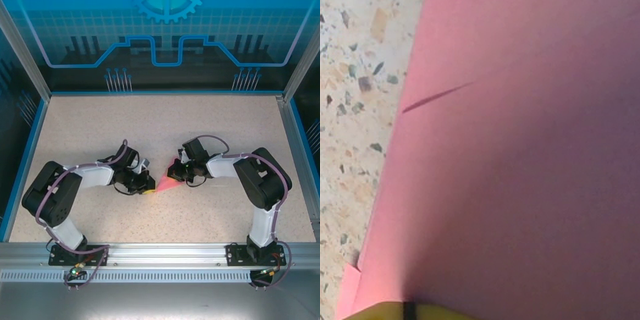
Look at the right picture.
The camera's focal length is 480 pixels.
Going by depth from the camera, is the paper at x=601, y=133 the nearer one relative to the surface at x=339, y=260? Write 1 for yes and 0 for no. 1
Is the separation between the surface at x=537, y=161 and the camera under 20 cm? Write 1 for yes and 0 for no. 1
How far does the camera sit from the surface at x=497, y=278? Approx. 7.6 cm
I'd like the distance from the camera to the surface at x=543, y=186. Approx. 6.7 cm
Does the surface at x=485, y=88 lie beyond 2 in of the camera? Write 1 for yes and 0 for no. 1
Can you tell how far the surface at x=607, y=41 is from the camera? Approx. 5.6 cm
